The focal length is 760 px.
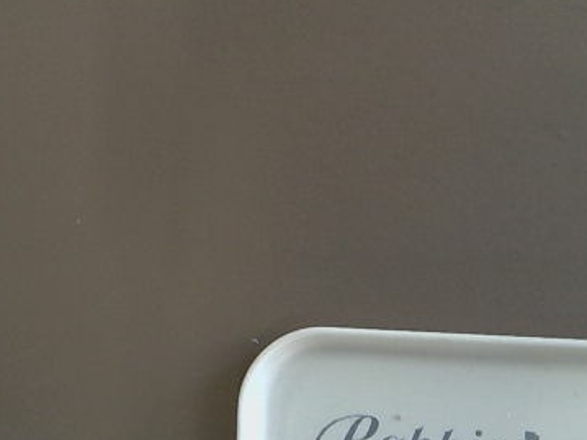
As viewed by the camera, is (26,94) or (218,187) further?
(26,94)

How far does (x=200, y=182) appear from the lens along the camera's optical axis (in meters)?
0.328

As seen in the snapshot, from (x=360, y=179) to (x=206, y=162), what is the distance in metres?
0.067

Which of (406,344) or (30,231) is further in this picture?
(30,231)

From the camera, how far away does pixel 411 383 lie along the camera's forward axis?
0.301 meters

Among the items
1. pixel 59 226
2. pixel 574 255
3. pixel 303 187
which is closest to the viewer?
pixel 574 255

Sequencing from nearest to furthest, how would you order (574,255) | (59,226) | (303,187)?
(574,255) < (303,187) < (59,226)

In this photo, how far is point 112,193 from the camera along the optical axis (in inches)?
13.23

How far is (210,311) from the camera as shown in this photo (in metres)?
0.323

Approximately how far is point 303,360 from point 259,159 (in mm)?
87

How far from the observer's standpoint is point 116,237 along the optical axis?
334mm

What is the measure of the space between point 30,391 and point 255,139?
0.153 meters

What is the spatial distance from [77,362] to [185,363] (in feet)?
0.167

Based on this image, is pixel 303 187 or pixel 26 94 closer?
pixel 303 187

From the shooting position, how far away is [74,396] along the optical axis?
33.4 centimetres

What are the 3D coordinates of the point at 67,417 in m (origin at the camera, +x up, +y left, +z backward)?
(-0.089, 0.101, -0.333)

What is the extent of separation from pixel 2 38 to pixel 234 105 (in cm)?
11.9

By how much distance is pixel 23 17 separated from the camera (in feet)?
1.152

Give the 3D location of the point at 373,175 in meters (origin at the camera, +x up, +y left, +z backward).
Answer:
(0.018, -0.033, -0.312)

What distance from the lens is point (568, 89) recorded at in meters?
0.299

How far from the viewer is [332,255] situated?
1.029 ft

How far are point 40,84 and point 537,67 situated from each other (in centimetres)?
21.7

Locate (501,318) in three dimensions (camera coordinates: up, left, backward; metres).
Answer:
(-0.039, -0.081, -0.298)
